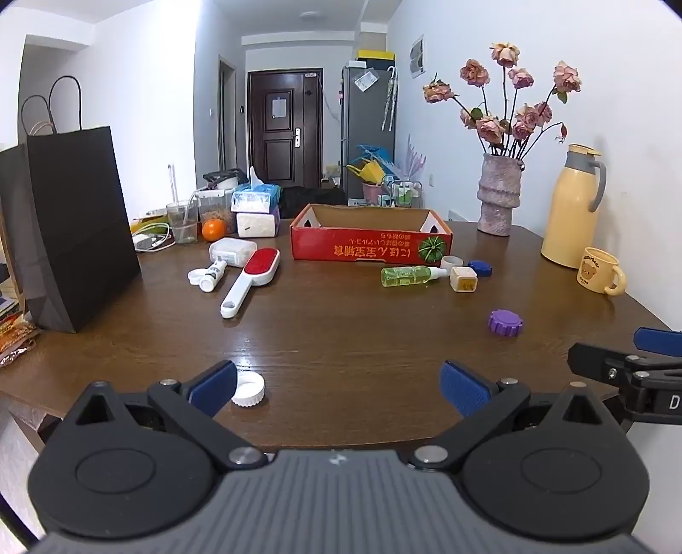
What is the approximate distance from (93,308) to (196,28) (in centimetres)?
309.0

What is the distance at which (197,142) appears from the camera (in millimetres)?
2686

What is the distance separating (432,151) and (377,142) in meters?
1.226

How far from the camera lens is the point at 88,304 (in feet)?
1.402

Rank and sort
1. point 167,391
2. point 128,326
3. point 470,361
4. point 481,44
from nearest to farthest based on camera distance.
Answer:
1. point 167,391
2. point 470,361
3. point 128,326
4. point 481,44

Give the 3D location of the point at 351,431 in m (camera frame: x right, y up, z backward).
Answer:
(0.012, -0.142, -0.285)

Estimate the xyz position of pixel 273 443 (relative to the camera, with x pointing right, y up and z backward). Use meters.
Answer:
(-0.062, -0.149, -0.268)

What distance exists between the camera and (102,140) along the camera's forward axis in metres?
0.444

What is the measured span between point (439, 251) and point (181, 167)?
2.859 metres

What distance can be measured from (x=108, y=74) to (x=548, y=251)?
3855 millimetres

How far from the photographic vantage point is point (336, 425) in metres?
0.291

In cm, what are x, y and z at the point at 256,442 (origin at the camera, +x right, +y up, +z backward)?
(-7.8, -14.9, -26.8)

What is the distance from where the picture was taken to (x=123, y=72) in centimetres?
210.6

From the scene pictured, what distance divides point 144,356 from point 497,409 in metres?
0.426

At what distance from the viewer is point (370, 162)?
114.05 inches

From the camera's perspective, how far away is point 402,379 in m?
0.349

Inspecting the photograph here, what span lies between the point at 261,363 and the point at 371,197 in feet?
9.431

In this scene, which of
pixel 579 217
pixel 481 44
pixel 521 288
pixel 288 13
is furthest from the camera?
pixel 288 13

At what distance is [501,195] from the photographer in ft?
2.669

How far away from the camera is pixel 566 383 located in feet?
1.048

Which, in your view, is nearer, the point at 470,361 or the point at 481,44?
the point at 470,361

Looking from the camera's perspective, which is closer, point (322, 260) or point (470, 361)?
point (470, 361)

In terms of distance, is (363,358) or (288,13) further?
(288,13)
